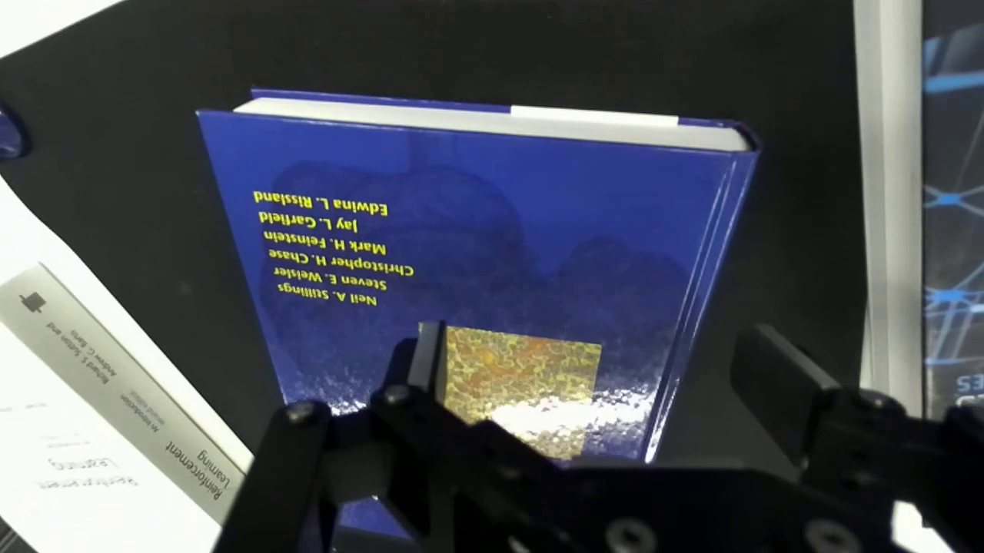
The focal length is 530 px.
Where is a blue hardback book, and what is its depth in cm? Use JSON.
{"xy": [527, 223], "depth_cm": 18.4}
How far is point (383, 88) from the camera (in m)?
0.201
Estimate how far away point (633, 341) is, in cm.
20.6
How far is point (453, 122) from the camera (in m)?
0.181
